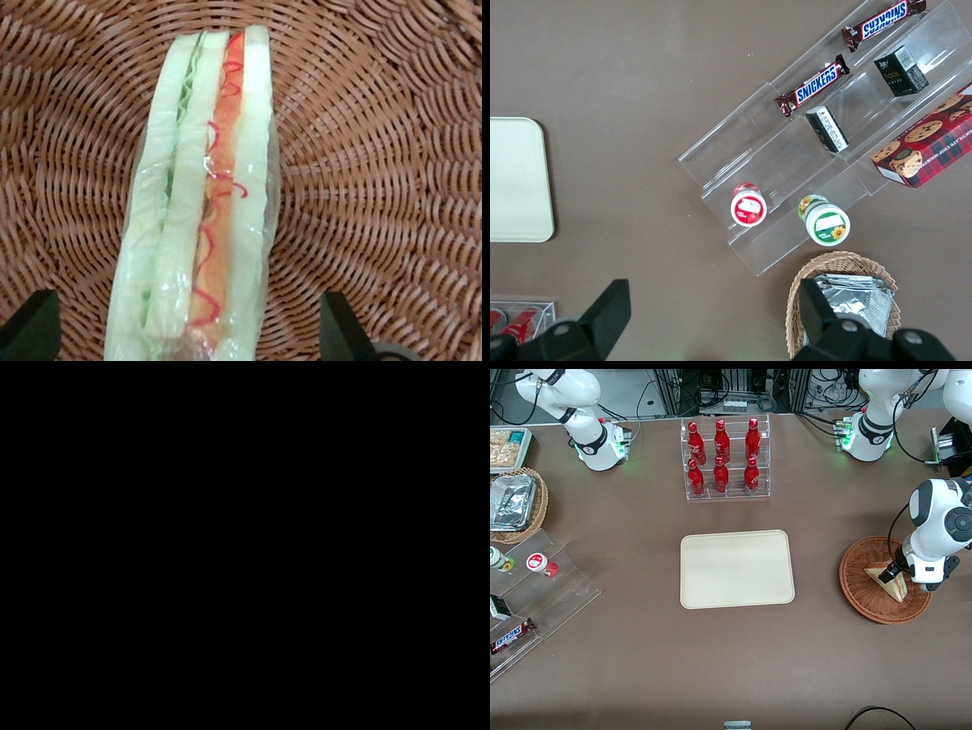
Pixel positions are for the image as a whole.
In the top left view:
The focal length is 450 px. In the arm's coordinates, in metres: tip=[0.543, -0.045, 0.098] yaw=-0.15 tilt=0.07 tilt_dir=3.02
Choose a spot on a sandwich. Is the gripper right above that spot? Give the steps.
Sandwich: pixel (202, 220)
Where the gripper would land: (193, 298)
Error right in the image ≈ 0.005 m
Error up in the image ≈ 0.032 m
Image right, in the arm's axes = (cos(yaw), sin(yaw)) = (cos(-0.15), sin(-0.15)) = (0.989, -0.149)
Image up, in the arm's axes = (-sin(yaw), cos(yaw)) = (0.149, 0.989)
Move = error right × image right + error up × image up = 0.005 × (0.989, -0.149) + 0.032 × (0.149, 0.989) = (0.010, 0.031) m
Target = tip + move = (0.543, -0.045) + (0.010, 0.031) = (0.553, -0.014) m
Distance to move = √(0.010² + 0.031²) = 0.033 m
Lined up (within 0.02 m)? 0.033 ≥ 0.02, so no
